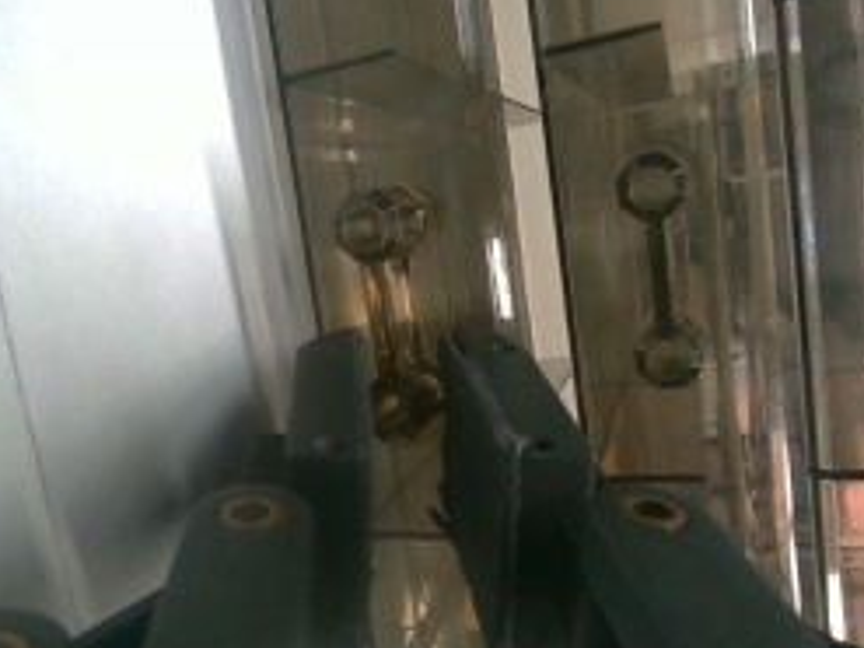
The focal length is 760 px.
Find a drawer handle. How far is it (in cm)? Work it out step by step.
Position in the image: (386, 309)
Edge pixels: (377, 191), (400, 439)
Span in the image = √((400 - 377)² + (439 - 191)²) = 249 px
True span ≈ 3.1 cm
Distance = focal length × true span / span in the image = 760 × 3.1 / 249 = 9.5 cm
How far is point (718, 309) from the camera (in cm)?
9.7
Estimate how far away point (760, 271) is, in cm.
9.4
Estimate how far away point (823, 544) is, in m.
0.099
